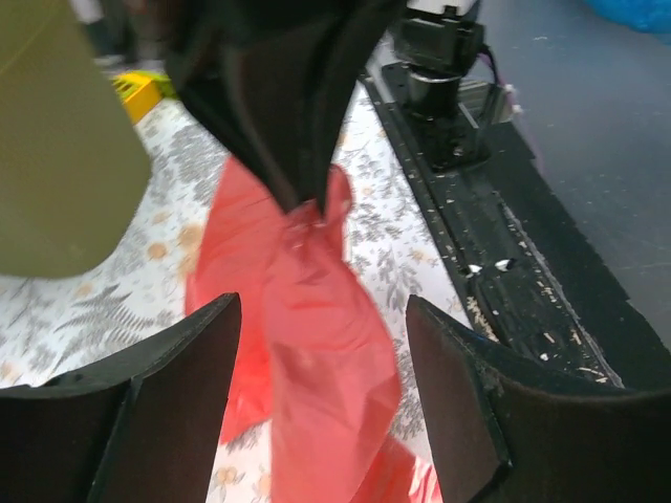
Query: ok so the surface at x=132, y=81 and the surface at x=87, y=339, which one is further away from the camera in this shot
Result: surface at x=132, y=81
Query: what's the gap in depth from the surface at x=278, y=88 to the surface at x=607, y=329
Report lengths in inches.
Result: 9.8
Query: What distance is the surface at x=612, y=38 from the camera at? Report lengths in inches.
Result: 21.8
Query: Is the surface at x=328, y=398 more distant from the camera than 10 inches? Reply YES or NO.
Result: NO
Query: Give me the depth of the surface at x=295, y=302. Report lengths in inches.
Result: 7.2
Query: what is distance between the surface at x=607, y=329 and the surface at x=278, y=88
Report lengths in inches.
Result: 14.5
